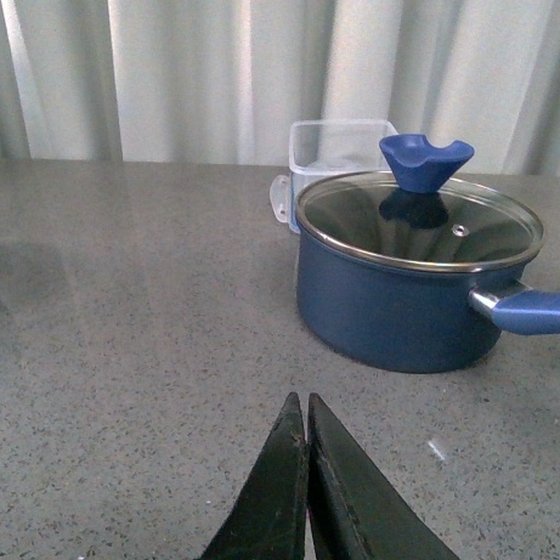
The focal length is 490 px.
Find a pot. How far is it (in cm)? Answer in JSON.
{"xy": [411, 266], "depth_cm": 28.2}
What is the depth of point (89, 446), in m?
0.28
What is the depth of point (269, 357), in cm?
34.7
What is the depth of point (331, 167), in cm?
69.9
